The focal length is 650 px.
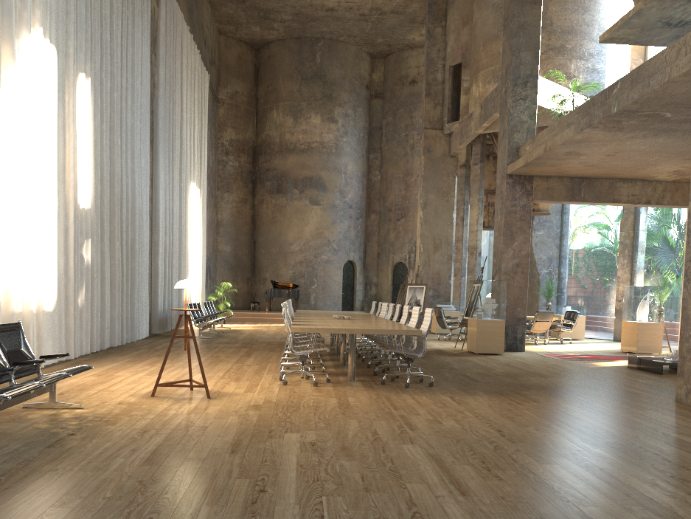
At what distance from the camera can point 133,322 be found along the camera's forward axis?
1317cm

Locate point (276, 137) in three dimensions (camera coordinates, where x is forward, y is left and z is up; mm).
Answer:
(28107, 2908, 5039)

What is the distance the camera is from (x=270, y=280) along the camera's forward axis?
25.6 meters

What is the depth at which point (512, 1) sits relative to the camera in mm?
14738

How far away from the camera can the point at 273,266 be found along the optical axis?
27.8m

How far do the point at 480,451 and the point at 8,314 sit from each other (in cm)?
580

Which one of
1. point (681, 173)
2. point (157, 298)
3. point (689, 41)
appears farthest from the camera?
point (157, 298)

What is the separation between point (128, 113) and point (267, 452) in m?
10.1

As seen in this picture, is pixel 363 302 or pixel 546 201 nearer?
pixel 546 201

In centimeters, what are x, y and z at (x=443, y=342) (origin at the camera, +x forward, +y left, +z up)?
(1661, -254, -213)

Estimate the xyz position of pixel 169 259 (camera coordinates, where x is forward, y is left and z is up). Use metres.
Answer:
(16.81, 4.51, -0.02)

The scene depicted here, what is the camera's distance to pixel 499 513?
3421 mm

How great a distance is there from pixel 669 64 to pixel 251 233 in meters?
21.9

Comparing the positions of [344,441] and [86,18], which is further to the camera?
[86,18]

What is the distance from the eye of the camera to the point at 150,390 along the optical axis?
7.40 metres

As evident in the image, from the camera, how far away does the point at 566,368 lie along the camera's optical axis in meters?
11.1

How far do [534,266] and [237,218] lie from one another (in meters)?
13.0

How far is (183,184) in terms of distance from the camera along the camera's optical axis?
18.8 metres

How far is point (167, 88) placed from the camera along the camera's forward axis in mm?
16658

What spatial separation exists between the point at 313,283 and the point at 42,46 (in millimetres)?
19185

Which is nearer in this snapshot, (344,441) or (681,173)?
(344,441)

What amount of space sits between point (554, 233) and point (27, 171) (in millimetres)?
16621

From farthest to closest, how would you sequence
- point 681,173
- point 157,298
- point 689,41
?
point 157,298, point 681,173, point 689,41
